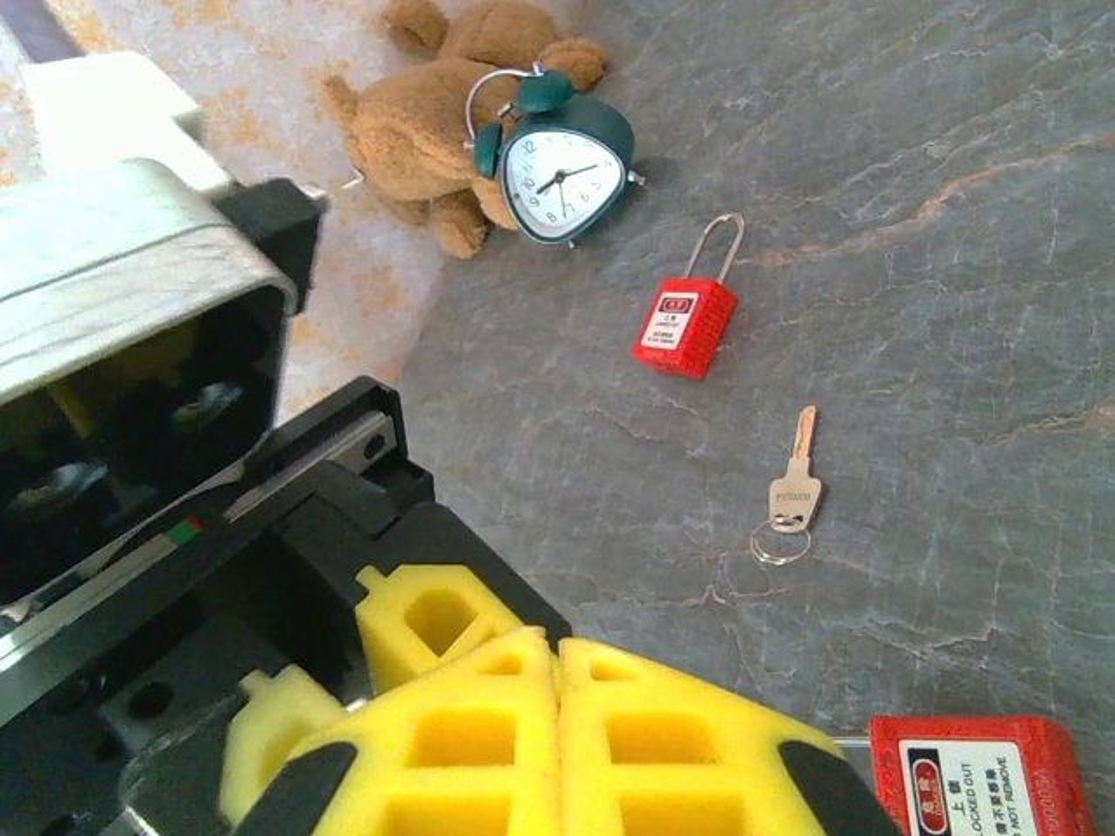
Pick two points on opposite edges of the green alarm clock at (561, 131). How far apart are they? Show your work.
True span ≈ 7.9 cm
Endpoints: (500, 185), (596, 101)
Apparent span = √((596 − 500)² + (185 − 101)²) = 128 px
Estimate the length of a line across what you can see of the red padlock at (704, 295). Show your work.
True span ≈ 3.9 cm
Endpoints: (666, 278), (733, 308)
Apparent span = √((733 − 666)² + (308 − 278)²) = 73 px
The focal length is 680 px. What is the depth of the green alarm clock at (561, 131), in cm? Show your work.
Depth = focal length × true span / apparent span = 680 × 7.9 / 128 = 42.0 cm
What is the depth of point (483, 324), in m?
0.55
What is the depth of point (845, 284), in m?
0.29
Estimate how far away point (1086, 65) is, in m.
0.24
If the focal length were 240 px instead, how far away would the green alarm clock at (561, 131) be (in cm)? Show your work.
Depth = focal length × true span / apparent span = 240 × 7.9 / 128 = 14.8 cm
